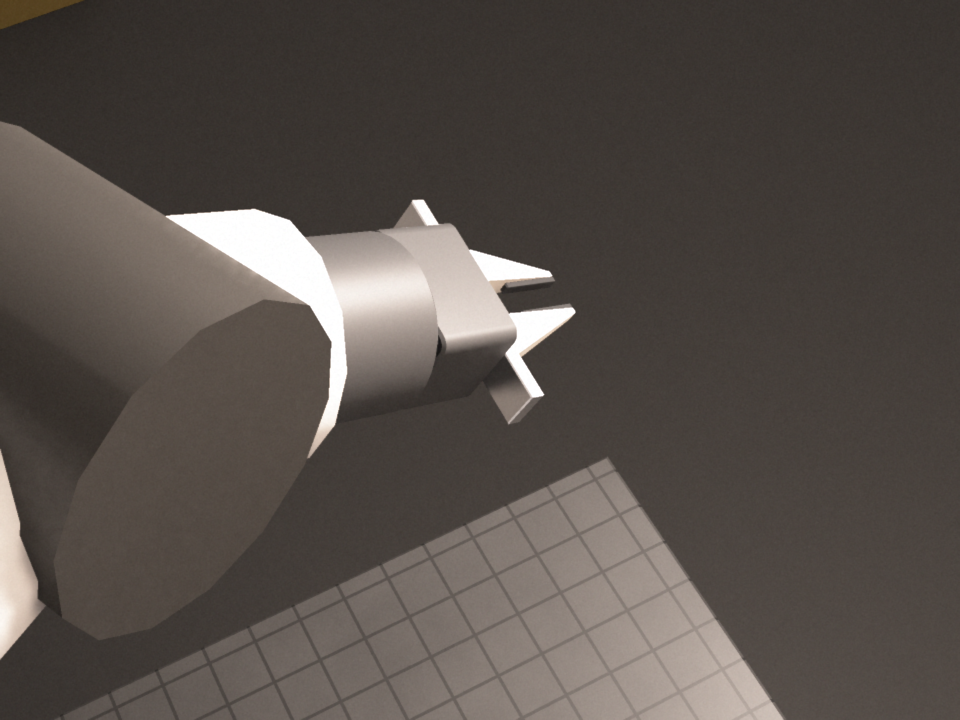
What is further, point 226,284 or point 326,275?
point 326,275

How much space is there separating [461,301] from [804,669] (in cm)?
113.7

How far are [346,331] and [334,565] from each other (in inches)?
46.64

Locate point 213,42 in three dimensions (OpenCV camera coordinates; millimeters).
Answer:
(-372, -444, 2072)

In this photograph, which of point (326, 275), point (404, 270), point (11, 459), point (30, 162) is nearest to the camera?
point (11, 459)

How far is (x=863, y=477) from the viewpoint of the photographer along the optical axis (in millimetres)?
1644

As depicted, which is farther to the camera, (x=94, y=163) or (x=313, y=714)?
(x=94, y=163)

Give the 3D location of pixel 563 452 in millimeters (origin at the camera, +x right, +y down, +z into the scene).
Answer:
(94, 104, 1672)

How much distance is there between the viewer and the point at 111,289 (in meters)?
0.36

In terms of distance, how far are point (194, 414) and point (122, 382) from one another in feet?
0.10

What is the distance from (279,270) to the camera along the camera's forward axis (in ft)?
1.38

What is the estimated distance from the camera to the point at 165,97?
2011mm

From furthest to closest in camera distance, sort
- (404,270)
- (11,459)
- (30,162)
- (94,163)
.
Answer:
(94,163)
(404,270)
(30,162)
(11,459)

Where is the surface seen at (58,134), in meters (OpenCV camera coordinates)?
(-0.562, -0.300, 1.976)

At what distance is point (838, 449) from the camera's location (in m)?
1.67

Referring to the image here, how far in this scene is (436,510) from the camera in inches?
64.26

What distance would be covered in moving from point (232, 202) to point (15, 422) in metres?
1.58

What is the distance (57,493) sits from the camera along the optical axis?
0.34m

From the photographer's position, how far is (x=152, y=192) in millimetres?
1912

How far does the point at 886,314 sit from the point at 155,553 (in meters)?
1.50

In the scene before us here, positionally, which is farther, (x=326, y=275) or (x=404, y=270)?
(x=404, y=270)

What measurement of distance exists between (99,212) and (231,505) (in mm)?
88

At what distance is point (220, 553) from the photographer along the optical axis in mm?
419
